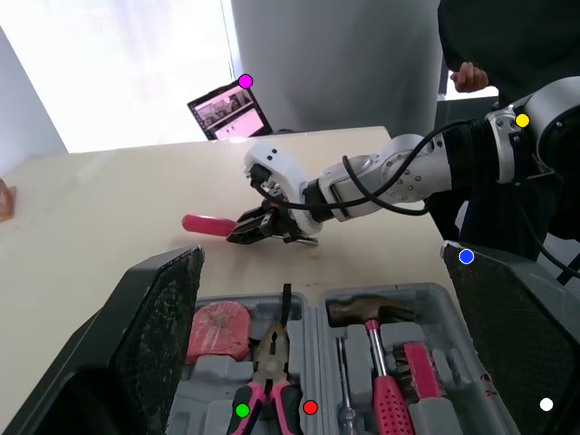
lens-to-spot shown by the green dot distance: 0.249 m
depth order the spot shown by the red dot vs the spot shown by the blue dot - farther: the spot shown by the red dot
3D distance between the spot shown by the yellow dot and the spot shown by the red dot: 0.281 m
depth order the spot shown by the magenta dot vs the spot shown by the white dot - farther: the spot shown by the magenta dot
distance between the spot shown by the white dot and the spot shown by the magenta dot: 1.218 m
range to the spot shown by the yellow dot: 0.291 m
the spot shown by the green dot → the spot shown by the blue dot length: 0.216 m
